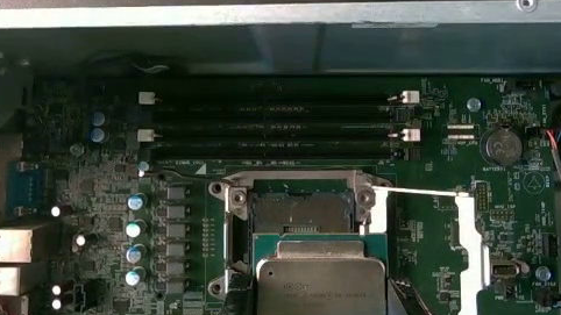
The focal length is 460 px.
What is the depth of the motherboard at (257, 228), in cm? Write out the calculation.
Physical span ~ 28.0 cm
Endpoints: (59, 228), (554, 228)
Apparent span = 554 - 59 = 495 px
Depth = focal length * physical span / apparent span = 460 * 28.0 / 495 = 26.0 cm
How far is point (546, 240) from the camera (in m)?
0.25
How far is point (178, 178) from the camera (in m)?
0.26
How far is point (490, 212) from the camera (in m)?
0.26
